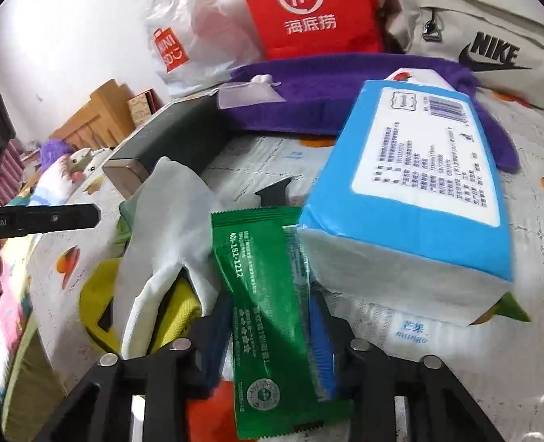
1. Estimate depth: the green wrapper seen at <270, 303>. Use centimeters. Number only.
10.9
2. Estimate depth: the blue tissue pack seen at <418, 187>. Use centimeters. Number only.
8.3
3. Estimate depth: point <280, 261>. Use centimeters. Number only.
12.4
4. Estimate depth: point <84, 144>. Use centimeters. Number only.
116.6
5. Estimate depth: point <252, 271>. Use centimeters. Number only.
11.9
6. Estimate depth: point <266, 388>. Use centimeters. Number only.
8.9
